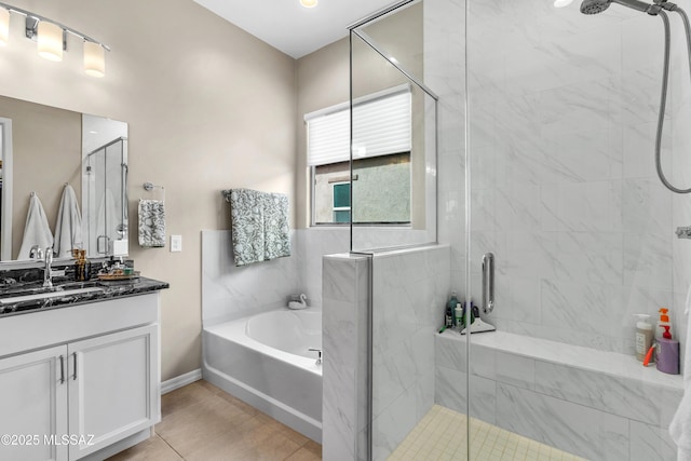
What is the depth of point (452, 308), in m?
1.505
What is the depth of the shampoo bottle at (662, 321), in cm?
115.7
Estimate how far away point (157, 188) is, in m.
2.206
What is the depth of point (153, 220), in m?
2.154
